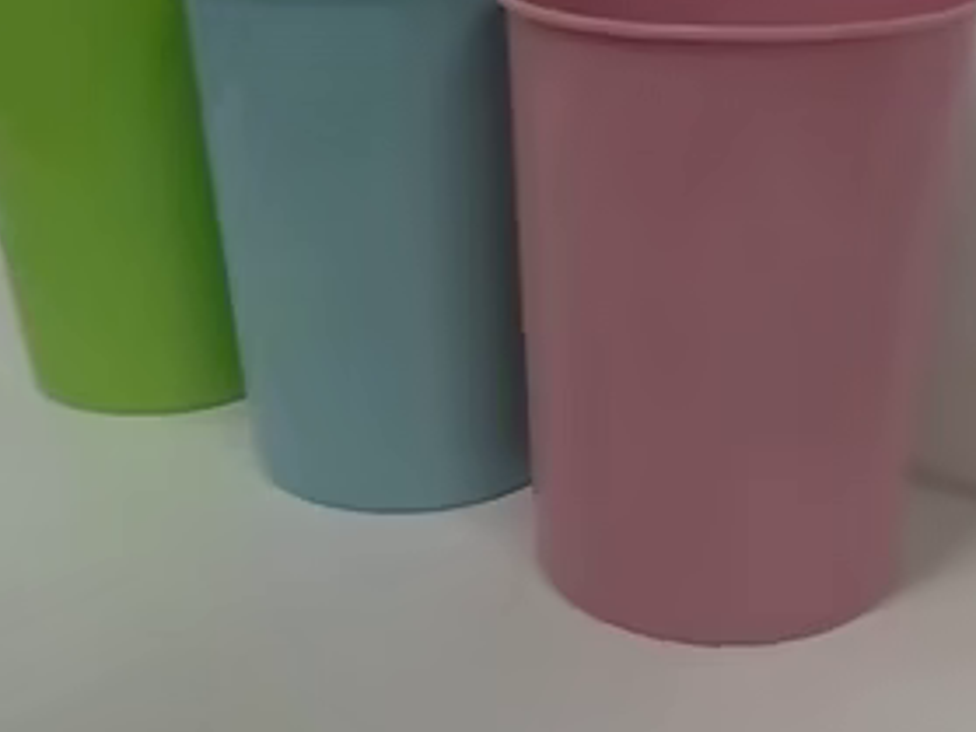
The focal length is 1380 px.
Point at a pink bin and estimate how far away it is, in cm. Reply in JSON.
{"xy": [729, 225], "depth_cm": 43.5}
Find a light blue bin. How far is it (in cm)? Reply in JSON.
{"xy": [358, 131], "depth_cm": 51.8}
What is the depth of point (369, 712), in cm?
48.7
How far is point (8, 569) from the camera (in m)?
0.574
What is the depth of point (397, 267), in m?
0.548
